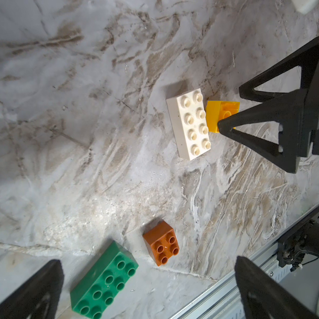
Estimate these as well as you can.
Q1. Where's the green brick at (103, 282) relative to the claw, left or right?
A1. left

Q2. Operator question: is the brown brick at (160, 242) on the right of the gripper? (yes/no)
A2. yes

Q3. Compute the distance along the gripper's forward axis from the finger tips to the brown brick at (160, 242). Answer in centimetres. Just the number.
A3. 7.9

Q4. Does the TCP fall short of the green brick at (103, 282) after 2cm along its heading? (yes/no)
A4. yes

